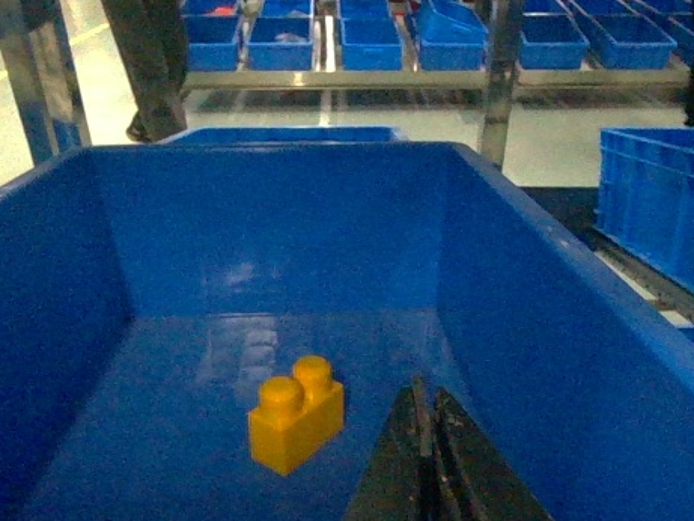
Is it more than 10 cm from the camera to the spot at (274, 506)? (Y/N)
Answer: Y
Is it more than 20 cm from the camera to the spot at (529, 220)? (Y/N)
Answer: Y
Is it more than 20 cm from the camera to the spot at (145, 515)? (Y/N)
Answer: Y
Is it more than 4 cm from the camera to the spot at (396, 490)? (Y/N)
Answer: Y
